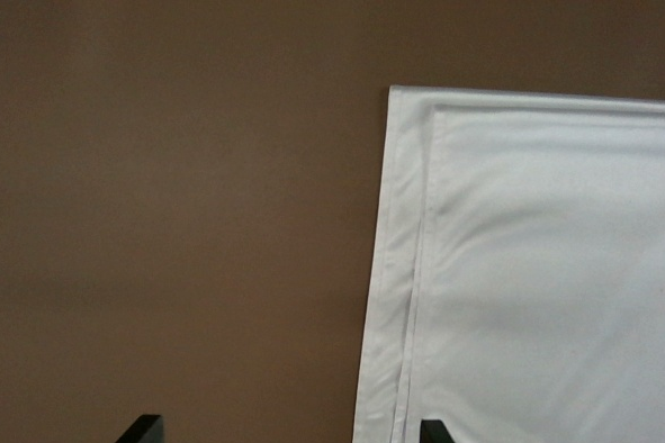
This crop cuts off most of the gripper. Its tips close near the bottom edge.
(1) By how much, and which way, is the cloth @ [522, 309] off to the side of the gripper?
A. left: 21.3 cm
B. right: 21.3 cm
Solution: B. right: 21.3 cm
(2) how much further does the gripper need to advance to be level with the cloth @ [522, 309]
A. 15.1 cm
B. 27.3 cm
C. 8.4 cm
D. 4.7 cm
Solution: B. 27.3 cm
